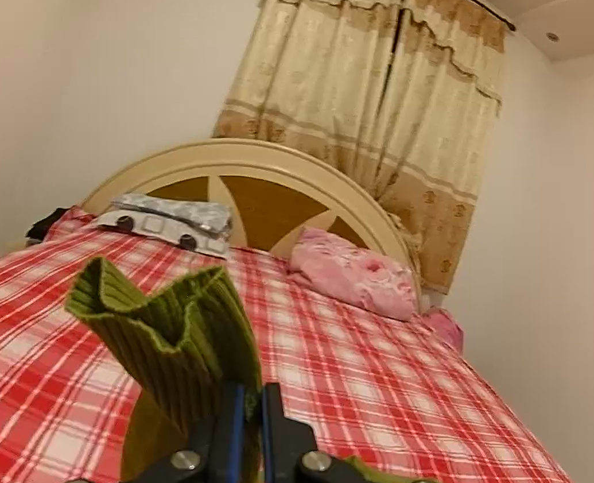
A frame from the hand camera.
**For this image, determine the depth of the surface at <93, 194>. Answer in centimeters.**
161.0 centimeters

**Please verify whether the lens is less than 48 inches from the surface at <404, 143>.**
no

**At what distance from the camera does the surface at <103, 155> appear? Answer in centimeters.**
163.7 centimeters

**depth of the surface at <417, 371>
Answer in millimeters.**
928 millimeters

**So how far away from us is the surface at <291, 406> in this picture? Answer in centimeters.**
57.2 centimeters

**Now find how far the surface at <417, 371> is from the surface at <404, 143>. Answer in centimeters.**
131.3 centimeters

